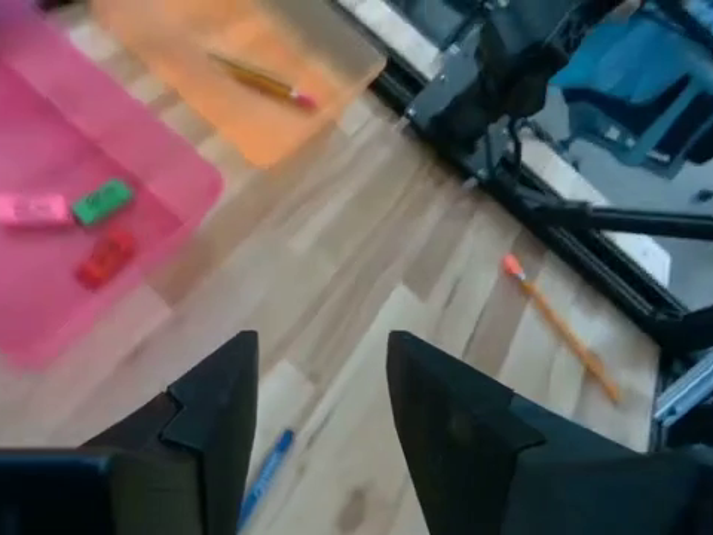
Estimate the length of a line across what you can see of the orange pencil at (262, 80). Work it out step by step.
Actual span ≈ 11.8 cm
Edge pixels: (211, 58), (315, 103)
Span in pixels = √((315 − 211)² + (103 − 58)²) = 113 px
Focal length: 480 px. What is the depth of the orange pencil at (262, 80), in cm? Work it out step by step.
Distance from the camera = focal length × actual span / span in pixels = 480 × 11.8 / 113 = 50.1 cm
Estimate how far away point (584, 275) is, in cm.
58.0
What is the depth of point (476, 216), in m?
0.554
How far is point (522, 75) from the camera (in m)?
0.472
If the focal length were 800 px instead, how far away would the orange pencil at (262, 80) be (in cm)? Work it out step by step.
Distance from the camera = focal length × actual span / span in pixels = 800 × 11.8 / 113 = 83.5 cm
